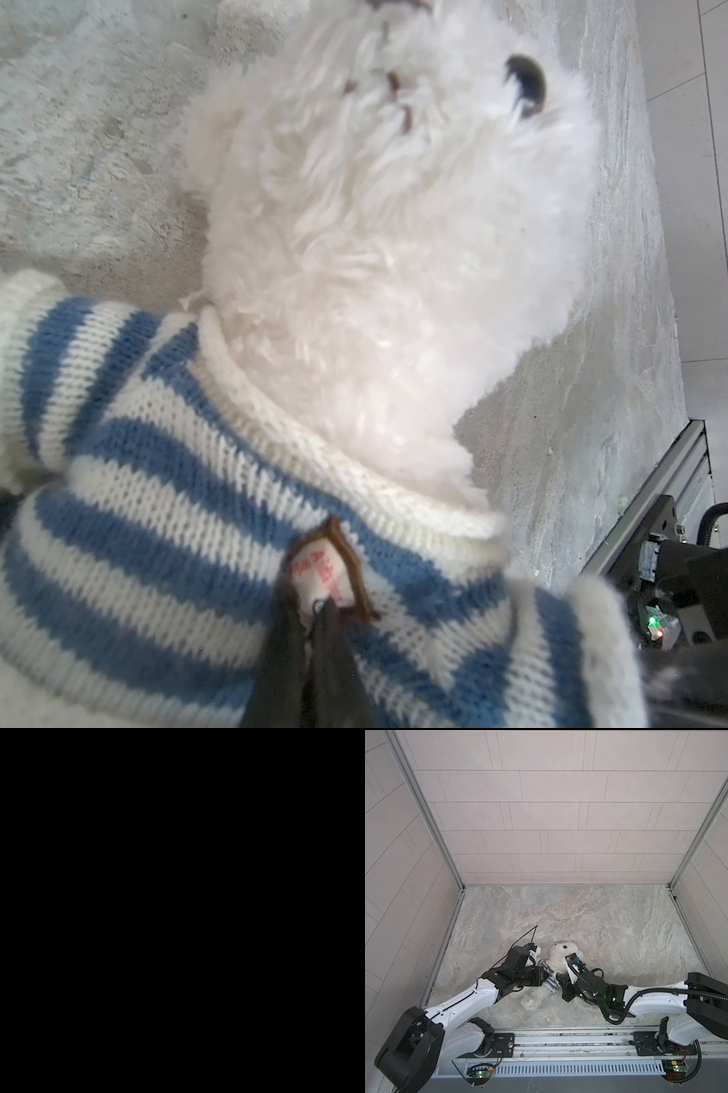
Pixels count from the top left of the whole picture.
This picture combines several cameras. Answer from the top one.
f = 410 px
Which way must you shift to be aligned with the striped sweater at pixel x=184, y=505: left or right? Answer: Left
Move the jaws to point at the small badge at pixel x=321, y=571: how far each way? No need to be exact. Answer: Right 0 centimeters, up 2 centimeters
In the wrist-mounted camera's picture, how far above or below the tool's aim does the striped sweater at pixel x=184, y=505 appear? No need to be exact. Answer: Up 3 centimeters
